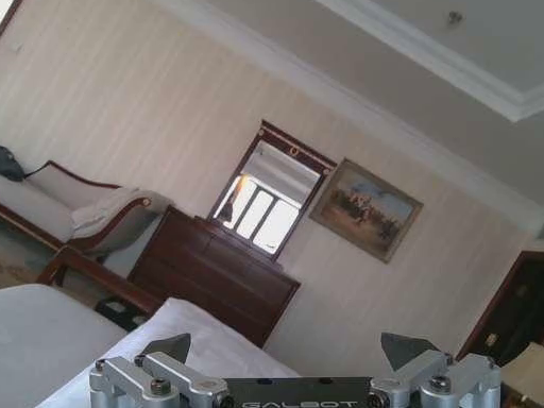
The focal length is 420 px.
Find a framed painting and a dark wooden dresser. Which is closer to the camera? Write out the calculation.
Framed painting: at (366, 207), depth: about 365.2 cm
Dark wooden dresser: at (211, 284), depth: about 319.3 cm
Comparison: 319.3 < 365.2
Closer: dark wooden dresser
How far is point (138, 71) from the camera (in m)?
3.615
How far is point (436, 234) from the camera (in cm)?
367.4
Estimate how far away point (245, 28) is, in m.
3.496
